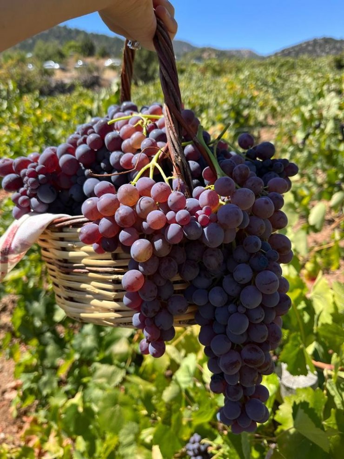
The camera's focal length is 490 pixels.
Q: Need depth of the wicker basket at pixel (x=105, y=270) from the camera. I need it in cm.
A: 52.3 centimeters from the camera.
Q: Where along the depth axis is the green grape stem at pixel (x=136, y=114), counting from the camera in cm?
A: About 60.4 centimeters.
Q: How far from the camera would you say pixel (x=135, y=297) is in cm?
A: I'd say 50.7 centimeters.
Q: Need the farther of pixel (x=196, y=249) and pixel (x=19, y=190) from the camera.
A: Pixel (x=19, y=190), it's more distant.
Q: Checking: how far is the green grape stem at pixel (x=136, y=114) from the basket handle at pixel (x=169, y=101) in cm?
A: 9.9 centimeters
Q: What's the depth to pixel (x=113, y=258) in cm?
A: The camera is 52.1 centimeters from pixel (x=113, y=258).
